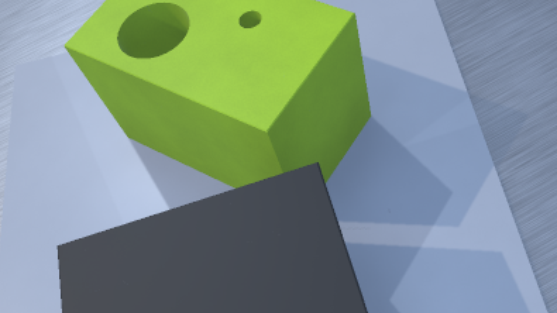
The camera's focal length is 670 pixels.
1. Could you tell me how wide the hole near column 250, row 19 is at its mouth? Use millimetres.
11
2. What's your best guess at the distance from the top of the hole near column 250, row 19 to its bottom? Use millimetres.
8
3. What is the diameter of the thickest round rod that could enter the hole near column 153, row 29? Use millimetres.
35
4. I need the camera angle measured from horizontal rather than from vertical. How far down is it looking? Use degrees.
53
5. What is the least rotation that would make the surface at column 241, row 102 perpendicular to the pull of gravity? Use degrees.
0
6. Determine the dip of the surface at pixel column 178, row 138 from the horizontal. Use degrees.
90
